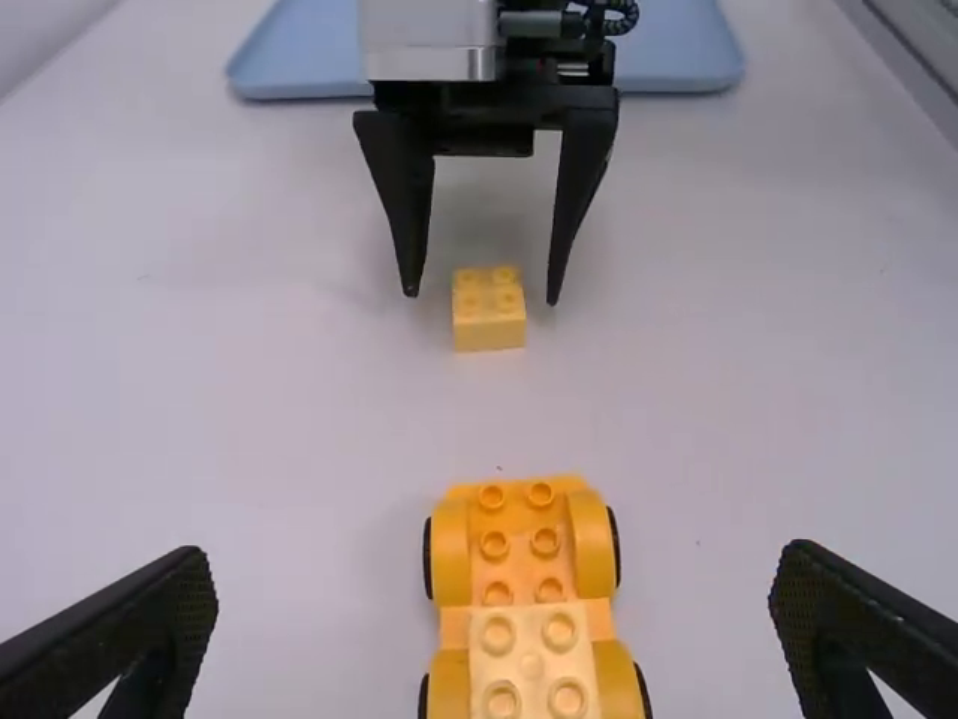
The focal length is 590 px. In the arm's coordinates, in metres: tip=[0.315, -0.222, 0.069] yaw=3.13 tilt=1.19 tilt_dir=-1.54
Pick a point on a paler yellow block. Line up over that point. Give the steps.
Paler yellow block: at (532, 662)
Spot straight below the gripper: (522, 683)
Offset right in the image ≈ 0.002 m
Offset up in the image ≈ 0.005 m
Image right, in the arm's axes = (cos(yaw), sin(yaw)) = (cos(3.13), sin(3.13)) = (-1.000, 0.012)
Image up, in the arm's axes = (-sin(yaw), cos(yaw)) = (-0.012, -1.000)
Move = offset right * image right + offset up * image up = 0.002 * (-1.000, 0.012) + 0.005 * (-0.012, -1.000) = (-0.002, -0.005) m
Goal = tip + move = (0.315, -0.222) + (-0.002, -0.005) = (0.313, -0.227) m
Length of the move = sqrt((-0.002)^2 + (-0.005)^2) = 0.005 m
Lined up before moving (within 0.02 m)? 0.005 < 0.02, so yes
